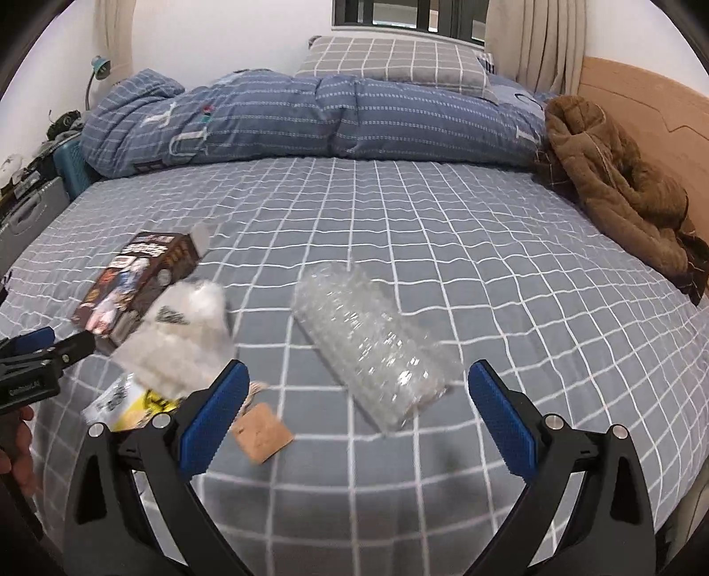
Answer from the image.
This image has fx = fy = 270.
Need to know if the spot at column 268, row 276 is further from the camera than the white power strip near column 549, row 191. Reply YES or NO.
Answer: No white power strip in view, so I can't say.
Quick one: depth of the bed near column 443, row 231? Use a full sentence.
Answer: The camera depth at the bed near column 443, row 231 is 36.8 centimetres.
